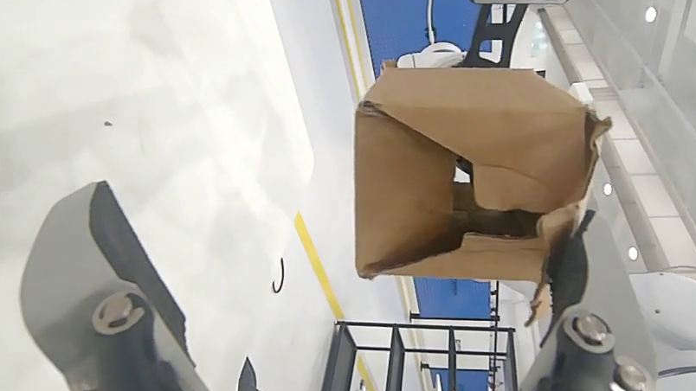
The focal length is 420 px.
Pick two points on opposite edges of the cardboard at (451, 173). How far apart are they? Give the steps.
Real size: about 8.1 cm
Edge pixels: (355, 170), (589, 178)
Size in the image = sqrt((589 - 355)^2 + (178 - 170)^2) = 234 px
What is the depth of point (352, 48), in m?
3.227
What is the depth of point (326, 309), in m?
2.486
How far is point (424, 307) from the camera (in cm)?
425.2
